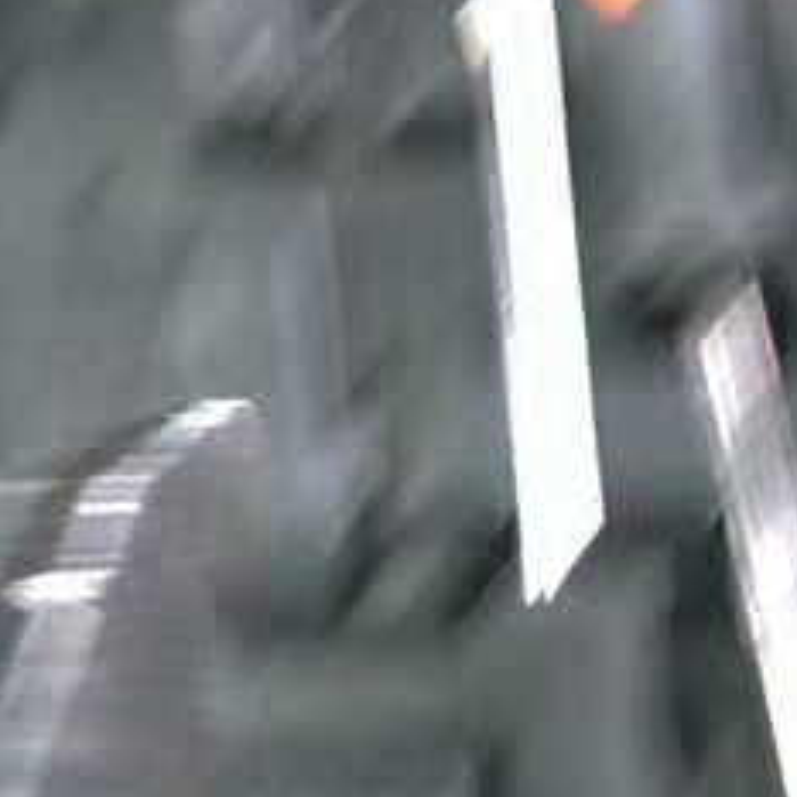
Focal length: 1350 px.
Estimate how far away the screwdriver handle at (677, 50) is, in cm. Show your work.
Real size ≈ 2.5 cm
Endpoints: (564, 68), (747, 40)
Apparent size = sqrt((747 - 564)^2 + (68 - 40)^2) = 185 px
Depth = focal length * real size / apparent size = 1350 * 2.5 / 185 = 18.2 cm
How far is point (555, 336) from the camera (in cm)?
16.3
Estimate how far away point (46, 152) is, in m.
0.190
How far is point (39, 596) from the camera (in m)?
0.069
